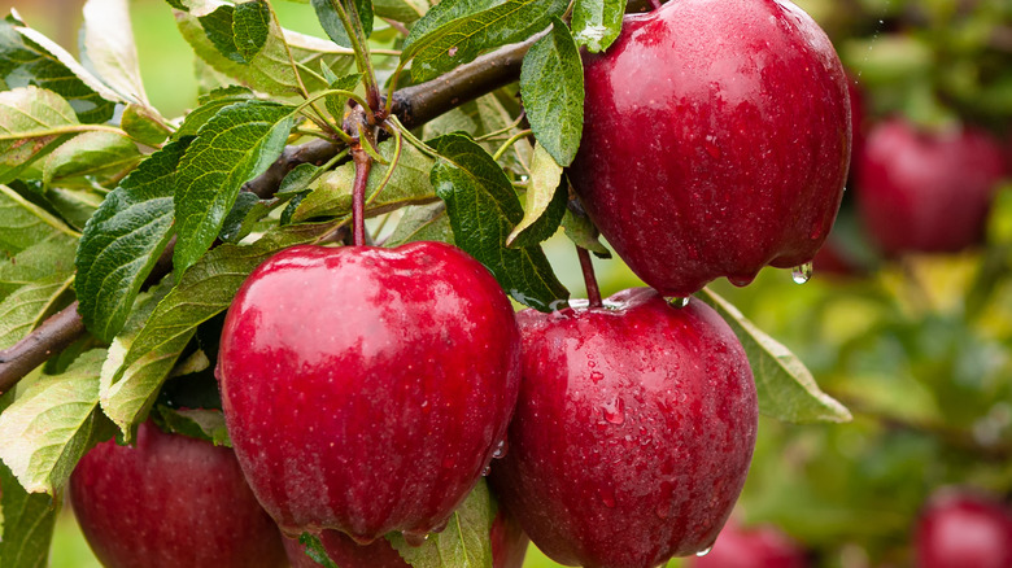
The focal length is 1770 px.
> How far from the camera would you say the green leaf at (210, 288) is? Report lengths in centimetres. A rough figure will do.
~48 centimetres.
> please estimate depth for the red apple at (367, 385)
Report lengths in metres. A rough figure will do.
~0.45 metres.
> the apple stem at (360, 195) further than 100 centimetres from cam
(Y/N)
N.
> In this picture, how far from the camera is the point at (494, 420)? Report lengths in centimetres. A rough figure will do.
~47 centimetres.
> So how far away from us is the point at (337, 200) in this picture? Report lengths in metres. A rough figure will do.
~0.48 metres.
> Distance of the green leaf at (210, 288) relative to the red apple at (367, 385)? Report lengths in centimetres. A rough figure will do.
~6 centimetres.
